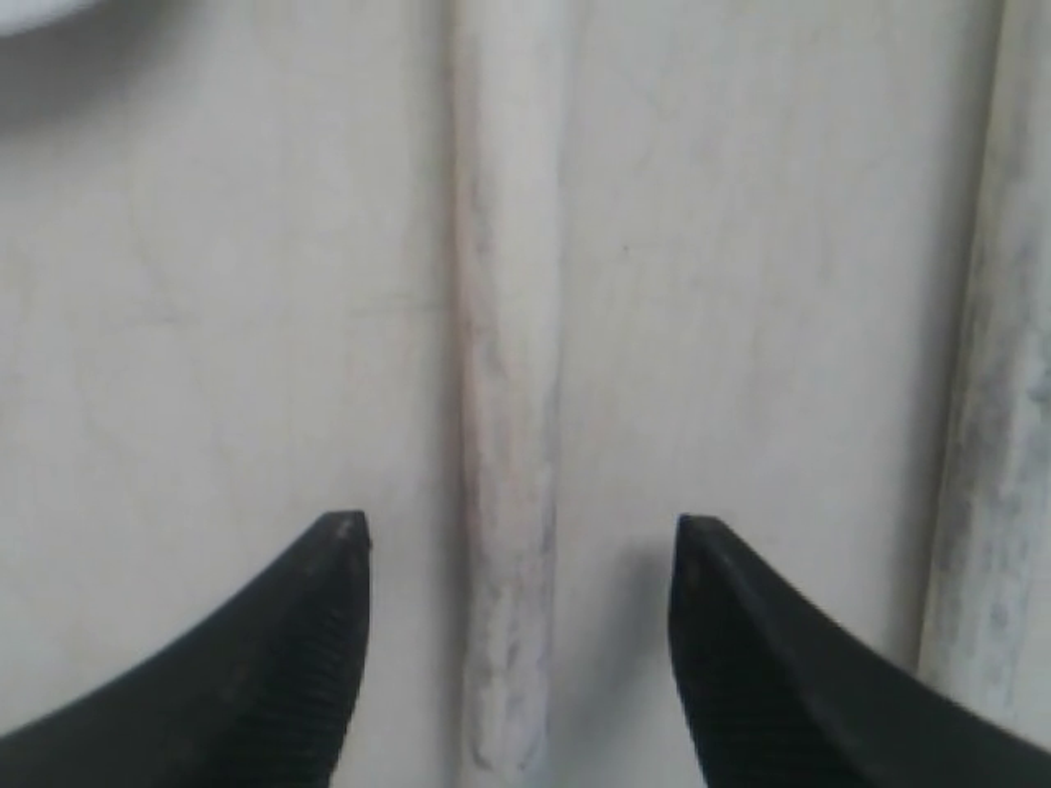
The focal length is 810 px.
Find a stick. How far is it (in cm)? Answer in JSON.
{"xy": [509, 74], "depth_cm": 10.6}
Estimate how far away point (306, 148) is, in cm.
10.8
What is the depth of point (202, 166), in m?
0.11
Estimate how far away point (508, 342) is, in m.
0.12
